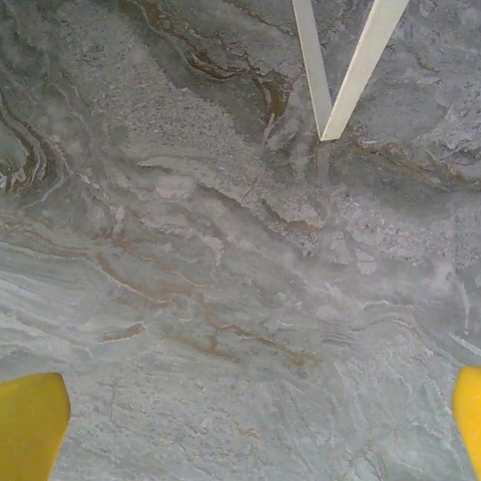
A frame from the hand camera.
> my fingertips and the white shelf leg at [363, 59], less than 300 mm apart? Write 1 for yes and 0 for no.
1
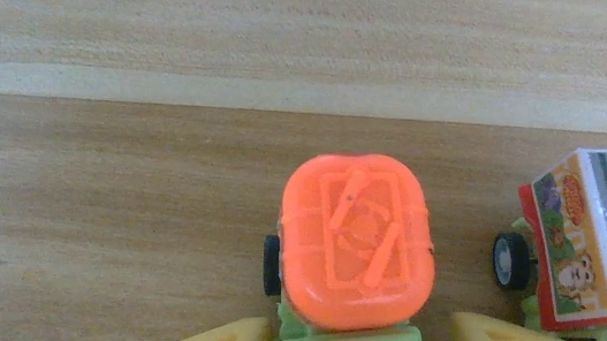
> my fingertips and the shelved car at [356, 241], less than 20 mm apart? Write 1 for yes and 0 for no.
0
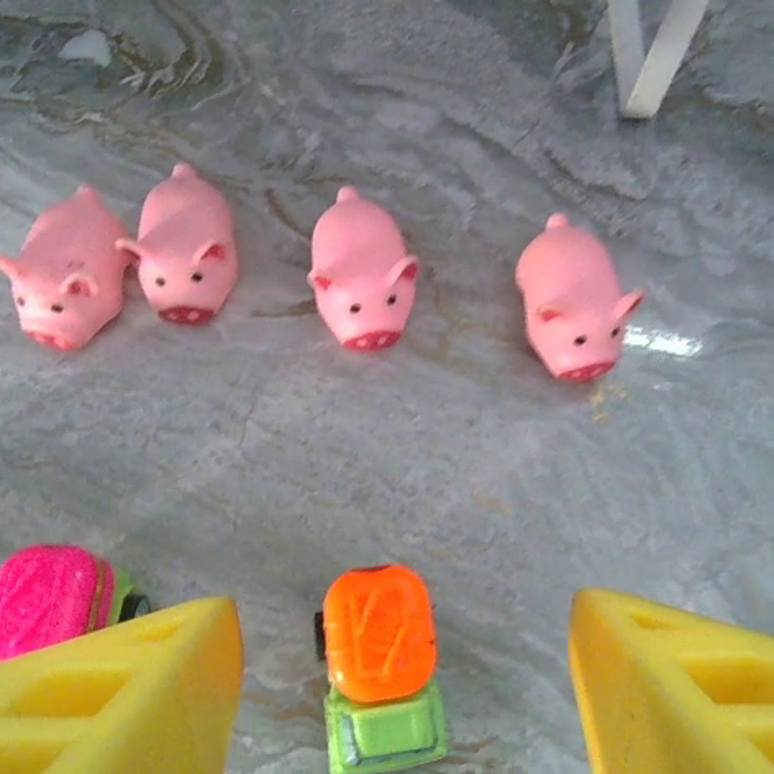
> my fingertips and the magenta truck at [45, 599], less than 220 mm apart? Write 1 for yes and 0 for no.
1
